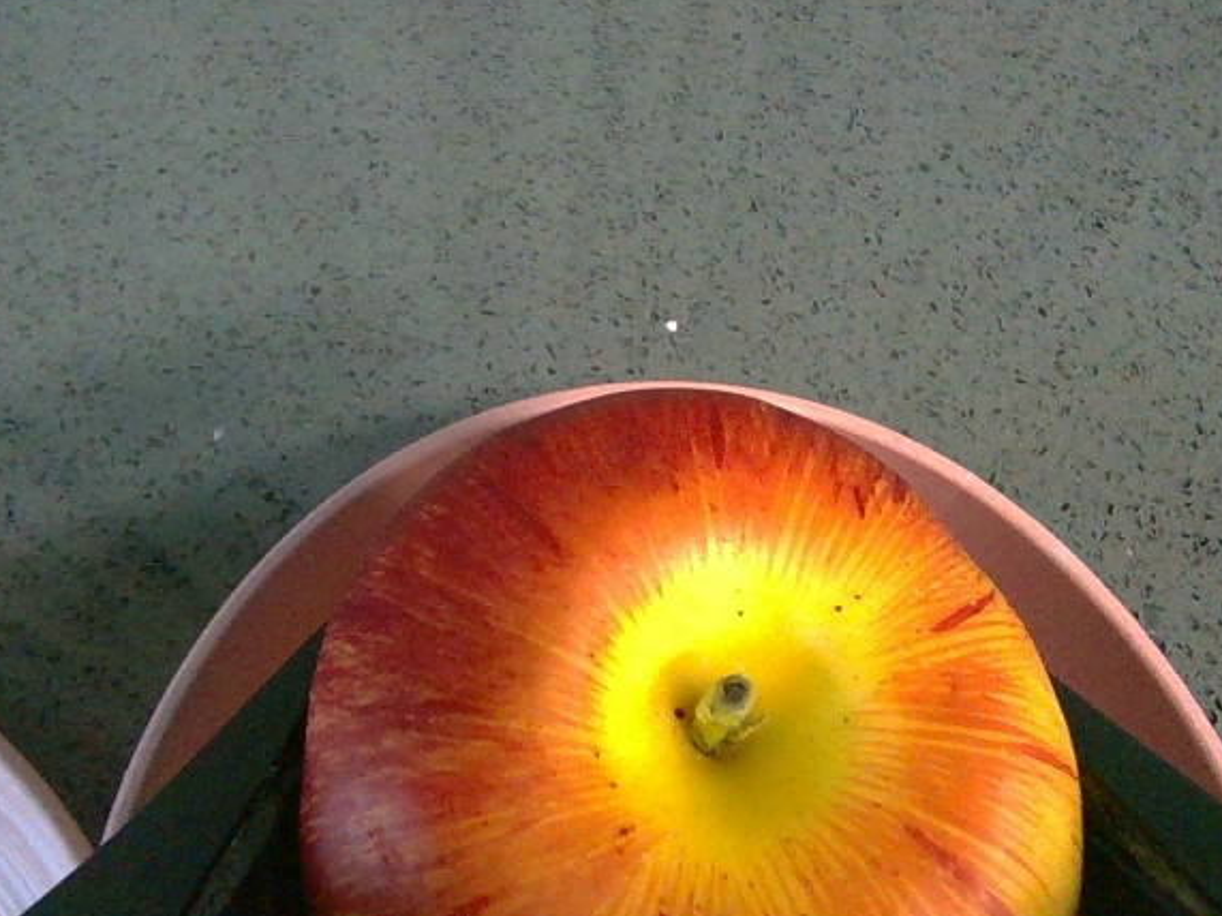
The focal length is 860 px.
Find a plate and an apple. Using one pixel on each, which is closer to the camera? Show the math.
Plate: at (1092, 643), depth ≈ 11.2 cm
Apple: at (668, 679), depth ≈ 6.9 cm
Depths: 6.9 < 11.2
Closer to the camera: apple
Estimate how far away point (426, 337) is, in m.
0.198
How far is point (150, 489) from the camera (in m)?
0.176
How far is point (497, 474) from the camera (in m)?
0.076
